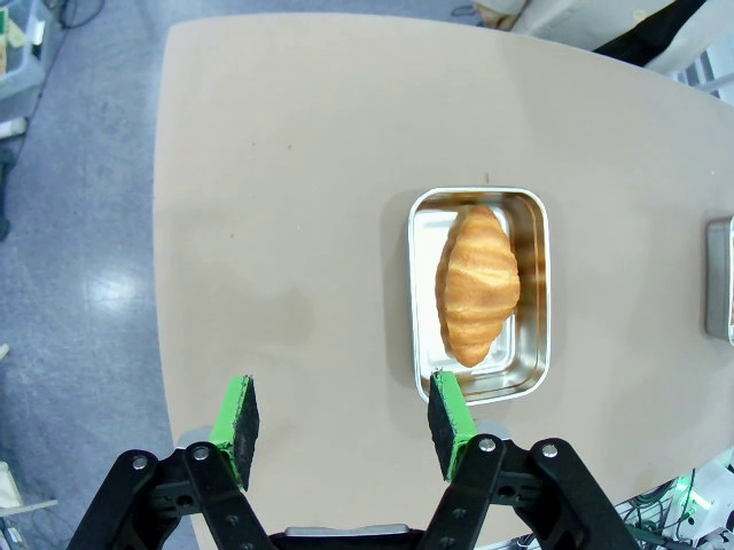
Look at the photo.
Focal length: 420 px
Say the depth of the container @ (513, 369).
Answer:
0.391 meters
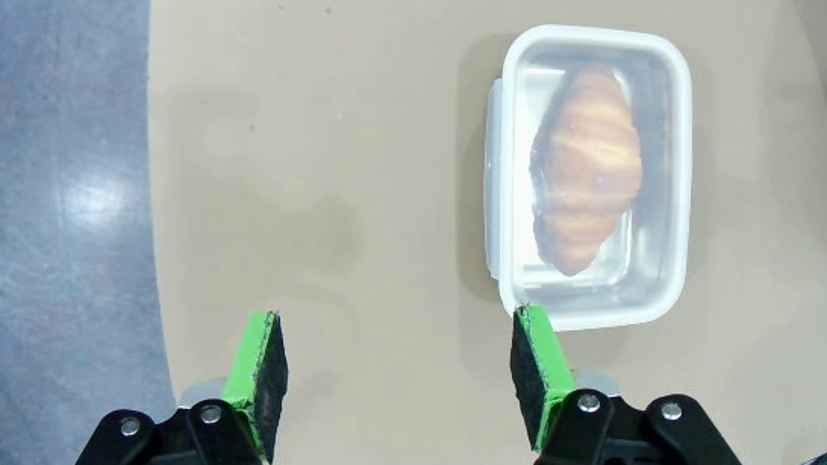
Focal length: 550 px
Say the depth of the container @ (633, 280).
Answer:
0.395 meters
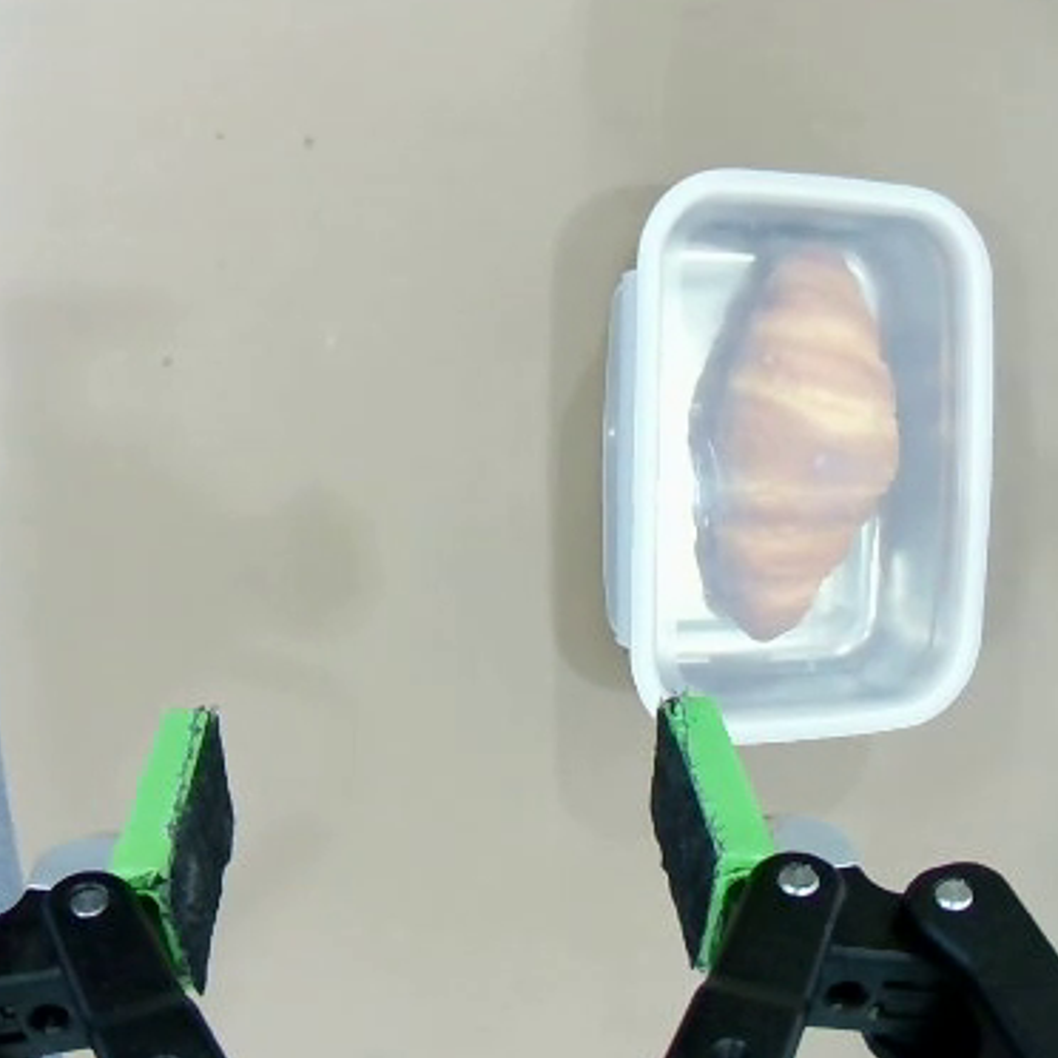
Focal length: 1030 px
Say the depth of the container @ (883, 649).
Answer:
0.395 meters
